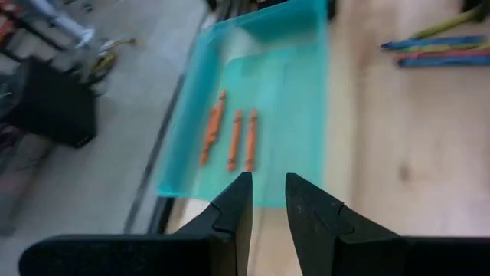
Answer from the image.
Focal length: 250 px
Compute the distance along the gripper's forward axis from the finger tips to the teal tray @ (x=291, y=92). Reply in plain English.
In the pointing direction, the distance still to close between the jaws and the teal tray @ (x=291, y=92) is 0.240 metres.

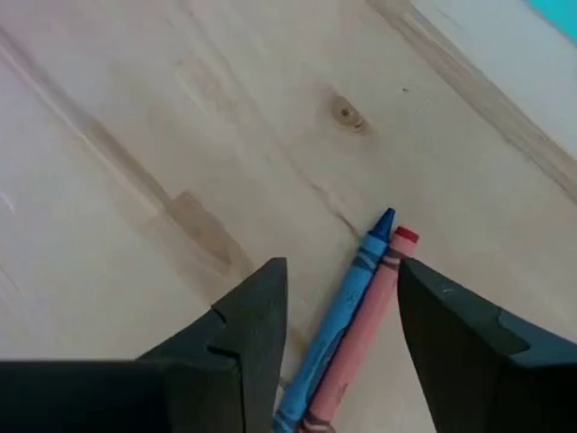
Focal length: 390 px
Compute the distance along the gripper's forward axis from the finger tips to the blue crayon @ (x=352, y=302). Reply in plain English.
In the pointing direction, the distance still to close between the jaws and the blue crayon @ (x=352, y=302) is 0.020 metres.

